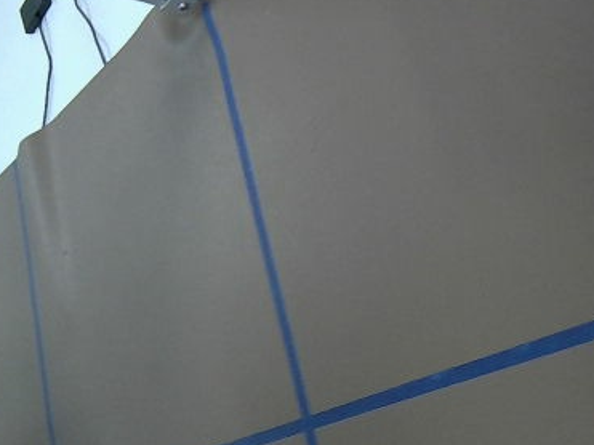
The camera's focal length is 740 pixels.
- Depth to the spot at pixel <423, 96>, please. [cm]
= 47.7
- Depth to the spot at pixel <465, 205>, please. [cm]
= 45.1
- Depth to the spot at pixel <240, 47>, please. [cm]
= 61.5
